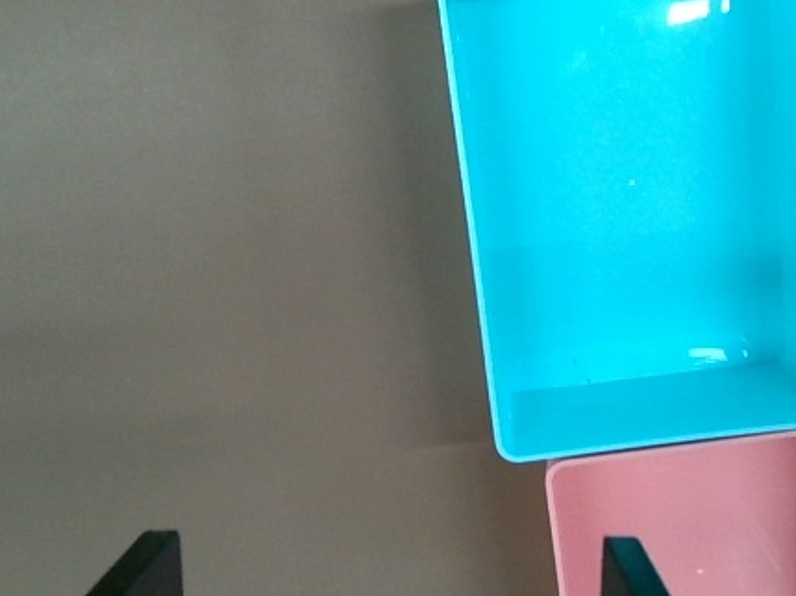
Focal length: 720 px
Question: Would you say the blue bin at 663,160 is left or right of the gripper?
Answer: With the gripper as reference, the blue bin at 663,160 sits to the right.

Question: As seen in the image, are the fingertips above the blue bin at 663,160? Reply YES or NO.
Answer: NO.

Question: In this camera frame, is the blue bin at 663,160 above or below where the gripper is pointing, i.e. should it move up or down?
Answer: For the fingers to point right at the blue bin at 663,160, the wrist-cam view says move up.

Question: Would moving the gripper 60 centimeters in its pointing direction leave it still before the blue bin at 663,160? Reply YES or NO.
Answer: NO

